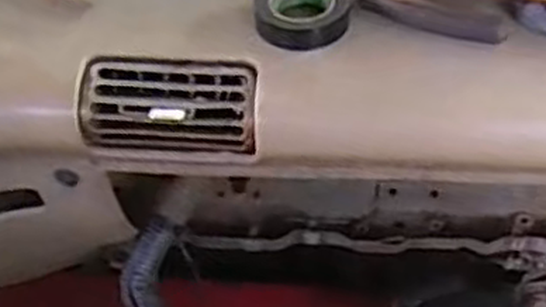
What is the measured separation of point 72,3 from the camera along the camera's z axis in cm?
56.3

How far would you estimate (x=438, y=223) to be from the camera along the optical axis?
0.680 metres

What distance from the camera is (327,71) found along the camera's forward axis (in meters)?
0.509

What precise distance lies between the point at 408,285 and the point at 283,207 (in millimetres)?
258

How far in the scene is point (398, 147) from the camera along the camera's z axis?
1.676 feet

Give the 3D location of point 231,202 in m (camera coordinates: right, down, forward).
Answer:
(-0.034, 0.040, 0.698)

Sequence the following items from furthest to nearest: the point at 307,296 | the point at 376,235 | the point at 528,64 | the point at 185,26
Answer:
the point at 307,296 > the point at 376,235 > the point at 185,26 > the point at 528,64

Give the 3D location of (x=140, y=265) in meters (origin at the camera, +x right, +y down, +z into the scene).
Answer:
(-0.102, 0.086, 0.650)

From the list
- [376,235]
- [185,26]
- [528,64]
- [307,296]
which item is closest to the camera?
[528,64]

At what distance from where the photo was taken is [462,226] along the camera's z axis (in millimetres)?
677

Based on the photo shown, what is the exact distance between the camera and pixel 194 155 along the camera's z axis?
537 millimetres

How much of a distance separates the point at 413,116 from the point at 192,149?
138 mm

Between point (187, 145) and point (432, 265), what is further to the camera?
point (432, 265)

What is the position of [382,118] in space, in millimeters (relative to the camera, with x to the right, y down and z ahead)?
(65, -20, 508)

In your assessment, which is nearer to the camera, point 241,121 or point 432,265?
point 241,121

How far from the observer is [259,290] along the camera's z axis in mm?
857

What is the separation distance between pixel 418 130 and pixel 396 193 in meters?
0.184

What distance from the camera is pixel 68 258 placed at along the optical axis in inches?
27.61

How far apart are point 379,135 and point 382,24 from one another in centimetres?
6.7

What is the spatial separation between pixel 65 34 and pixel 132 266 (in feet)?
0.643

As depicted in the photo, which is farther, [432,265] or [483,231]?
[432,265]

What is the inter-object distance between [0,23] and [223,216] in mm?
239

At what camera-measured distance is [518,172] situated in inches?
19.96
